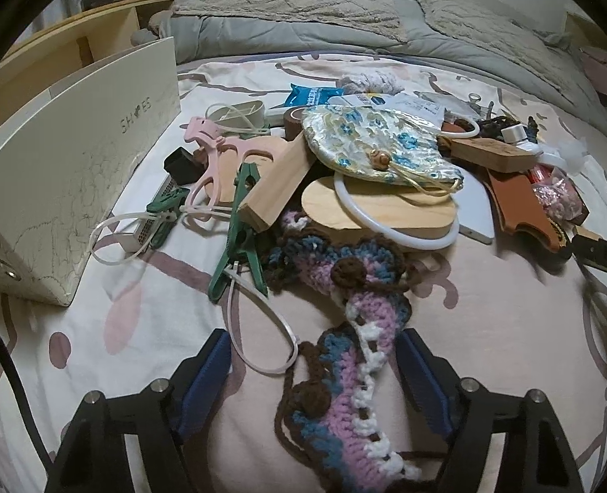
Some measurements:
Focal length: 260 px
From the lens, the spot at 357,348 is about 9.8 centimetres away.
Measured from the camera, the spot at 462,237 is 14.1 centimetres away.
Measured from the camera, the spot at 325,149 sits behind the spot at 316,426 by 5.0 centimetres.
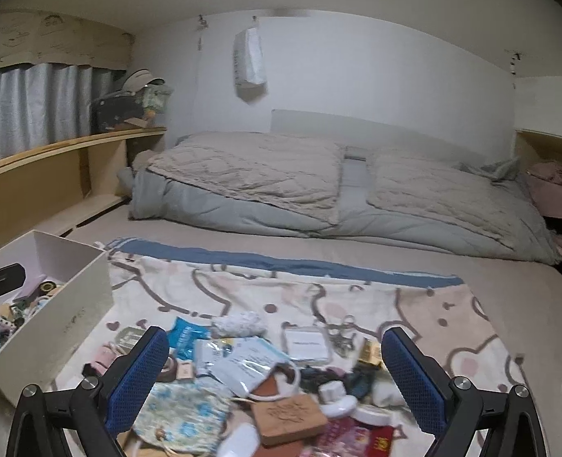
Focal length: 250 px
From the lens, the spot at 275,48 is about 96.5 centimetres away.
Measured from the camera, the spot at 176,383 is 22.9 centimetres away.
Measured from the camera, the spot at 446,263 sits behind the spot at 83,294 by 36.8 centimetres.
